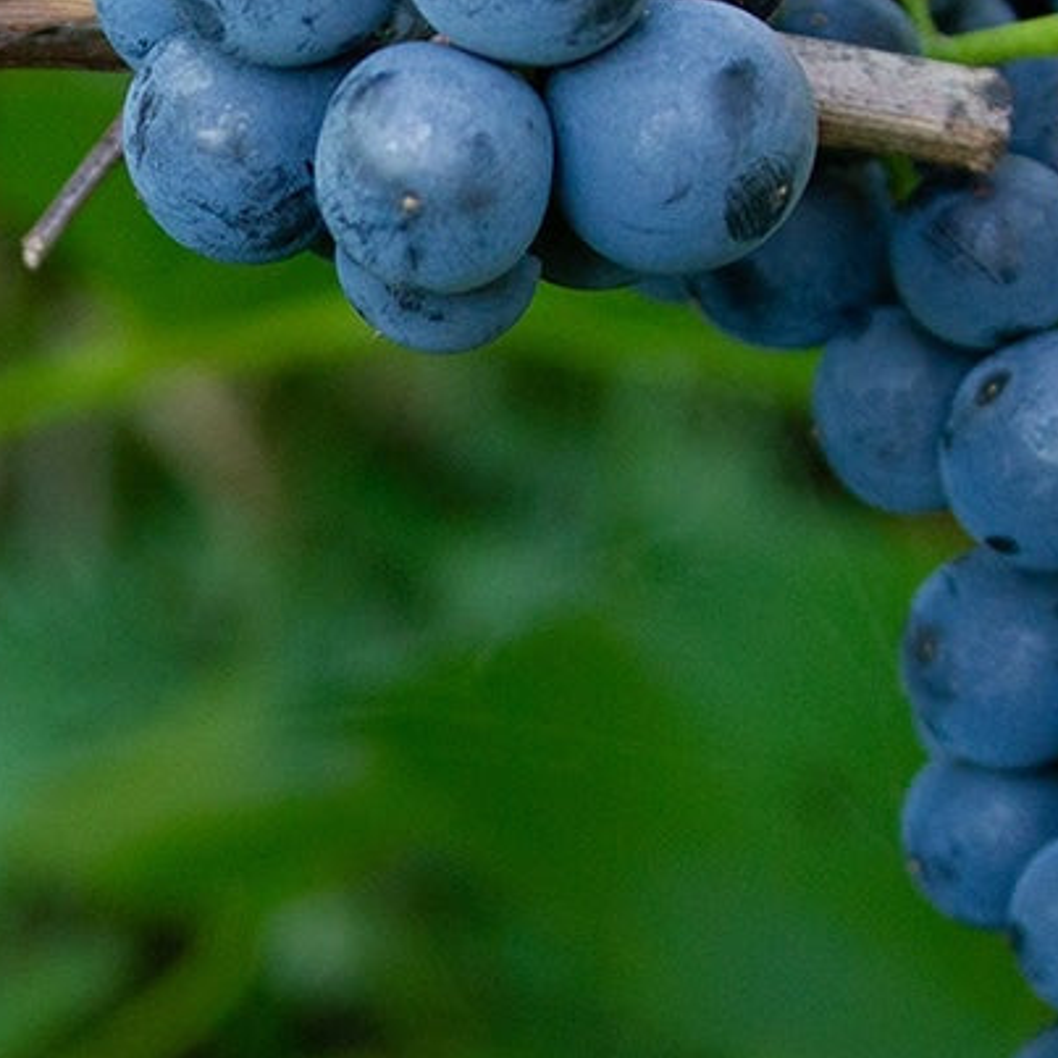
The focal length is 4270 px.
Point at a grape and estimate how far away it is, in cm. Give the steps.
Pixel: (683, 137)
Opposite edges: (597, 250), (767, 27)
Span in pixels = √((767 − 597)² + (250 − 27)²) = 280 px
Real span ≈ 1.6 cm
Distance from the camera = focal length × real span ÷ span in pixels = 4270 × 1.6 ÷ 280 = 24.4 cm
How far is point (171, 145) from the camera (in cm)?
25.0
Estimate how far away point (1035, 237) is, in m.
0.280
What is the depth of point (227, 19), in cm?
24.5
